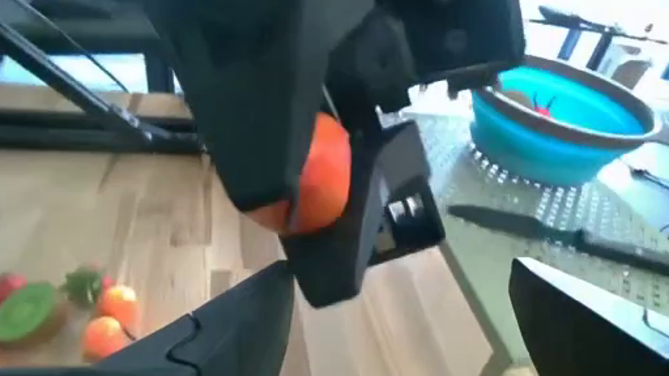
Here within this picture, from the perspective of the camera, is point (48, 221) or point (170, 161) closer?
point (48, 221)

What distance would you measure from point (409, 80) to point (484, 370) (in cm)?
20.7

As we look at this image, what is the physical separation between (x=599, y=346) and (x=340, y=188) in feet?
0.197

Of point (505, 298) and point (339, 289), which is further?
point (505, 298)

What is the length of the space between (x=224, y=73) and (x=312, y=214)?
0.036m

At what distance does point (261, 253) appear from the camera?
1.603 ft

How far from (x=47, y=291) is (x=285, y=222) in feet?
1.196

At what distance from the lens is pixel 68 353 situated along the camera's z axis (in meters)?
0.365

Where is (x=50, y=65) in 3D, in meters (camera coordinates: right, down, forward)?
(-0.329, -0.142, 0.520)

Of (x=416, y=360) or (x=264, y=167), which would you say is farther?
(x=416, y=360)

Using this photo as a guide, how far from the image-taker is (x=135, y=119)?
58.9 centimetres

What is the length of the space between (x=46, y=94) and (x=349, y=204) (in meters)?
0.728

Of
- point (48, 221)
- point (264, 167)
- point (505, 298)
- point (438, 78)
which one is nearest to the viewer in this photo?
point (264, 167)

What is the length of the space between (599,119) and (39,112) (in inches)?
28.24

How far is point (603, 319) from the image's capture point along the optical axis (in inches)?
2.63

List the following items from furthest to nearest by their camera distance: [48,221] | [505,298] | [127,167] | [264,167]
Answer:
1. [127,167]
2. [48,221]
3. [505,298]
4. [264,167]

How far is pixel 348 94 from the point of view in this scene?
15.6cm

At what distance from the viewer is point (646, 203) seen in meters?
2.359

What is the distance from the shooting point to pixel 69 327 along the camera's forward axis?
383mm

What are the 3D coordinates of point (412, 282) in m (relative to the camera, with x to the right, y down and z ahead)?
(0.092, 0.111, 0.486)

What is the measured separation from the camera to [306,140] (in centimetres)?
8.1

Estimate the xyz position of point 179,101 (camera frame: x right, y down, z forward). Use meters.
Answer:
(-0.259, -0.146, 0.739)

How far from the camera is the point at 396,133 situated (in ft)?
0.453
